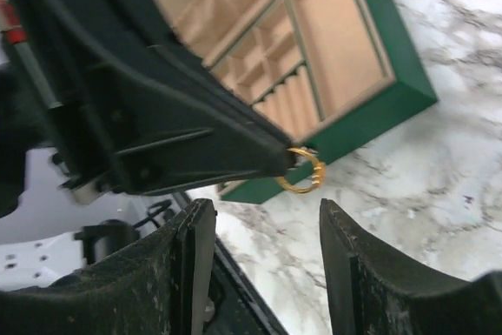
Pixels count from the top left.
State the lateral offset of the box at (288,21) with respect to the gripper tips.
1.5cm to the right
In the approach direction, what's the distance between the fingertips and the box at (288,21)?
27.0cm
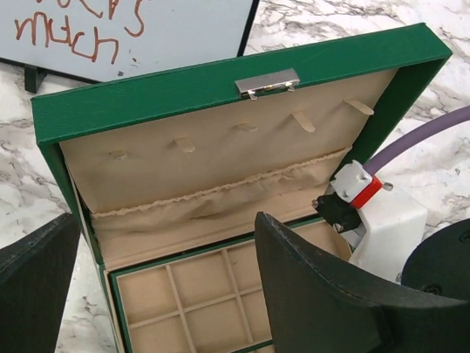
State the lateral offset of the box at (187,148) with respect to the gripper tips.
0.9cm to the right
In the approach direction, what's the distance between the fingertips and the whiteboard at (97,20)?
26.4cm
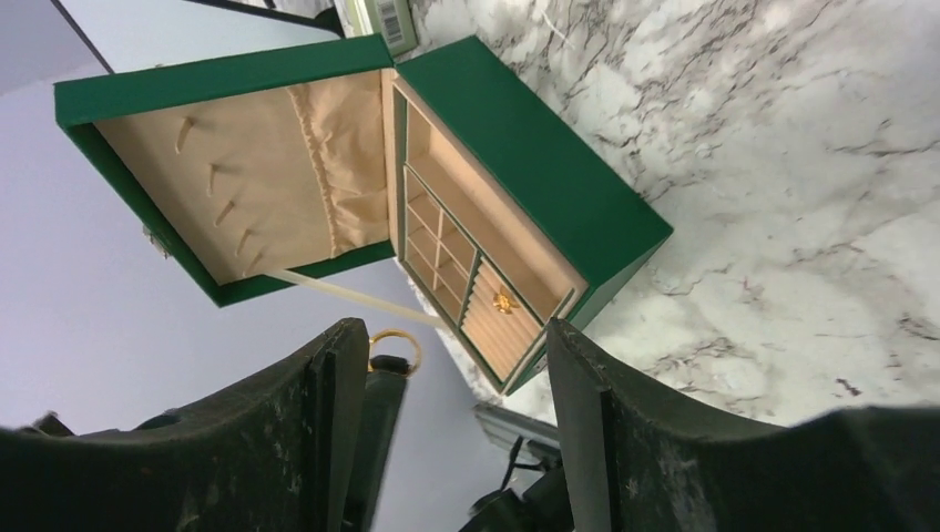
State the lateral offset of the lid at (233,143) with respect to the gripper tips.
14.7cm to the left
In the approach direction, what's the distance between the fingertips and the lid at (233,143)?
17.6cm
